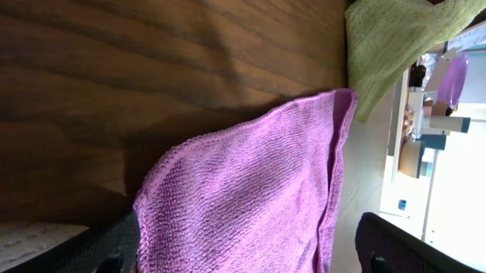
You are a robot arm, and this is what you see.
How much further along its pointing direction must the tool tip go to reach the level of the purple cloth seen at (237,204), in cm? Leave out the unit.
4.0
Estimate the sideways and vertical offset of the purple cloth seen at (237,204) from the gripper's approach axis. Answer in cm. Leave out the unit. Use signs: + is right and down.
[-0.4, 2.5]
